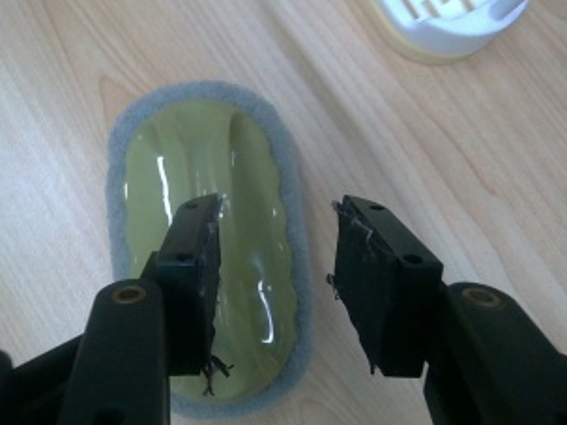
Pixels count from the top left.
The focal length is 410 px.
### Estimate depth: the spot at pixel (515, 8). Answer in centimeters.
Roughly 18 cm.

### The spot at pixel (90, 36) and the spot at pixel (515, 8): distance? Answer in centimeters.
~19 cm

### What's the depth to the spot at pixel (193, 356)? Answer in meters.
About 0.08 m.

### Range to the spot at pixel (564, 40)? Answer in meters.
0.22 m.

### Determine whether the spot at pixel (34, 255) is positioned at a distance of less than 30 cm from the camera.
yes

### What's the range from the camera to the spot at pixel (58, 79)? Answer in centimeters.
I'd say 18 cm.

